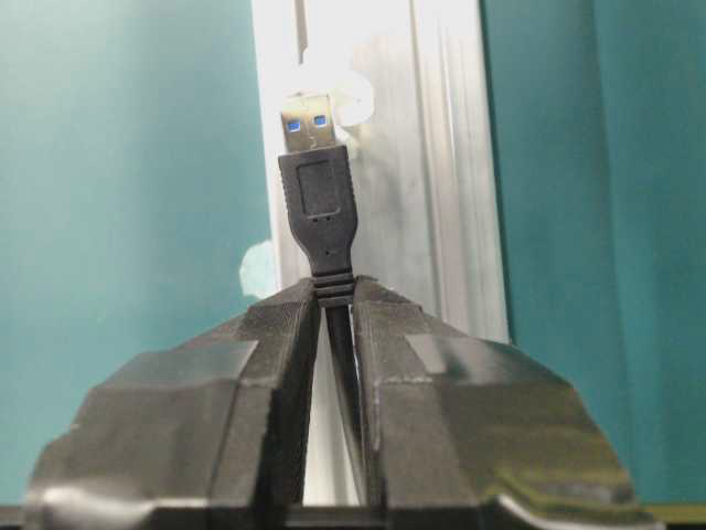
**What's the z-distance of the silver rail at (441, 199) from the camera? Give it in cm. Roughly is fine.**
Somewhere near 19 cm.

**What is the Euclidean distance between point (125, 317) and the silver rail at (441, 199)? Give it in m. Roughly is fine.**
I'd say 0.10 m.

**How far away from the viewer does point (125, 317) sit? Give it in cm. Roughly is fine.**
About 21 cm from the camera.

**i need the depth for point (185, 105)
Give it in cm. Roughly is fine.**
Roughly 21 cm.

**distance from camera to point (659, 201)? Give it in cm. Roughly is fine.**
Point (659, 201) sits about 22 cm away.

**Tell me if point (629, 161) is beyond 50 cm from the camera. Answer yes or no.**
no

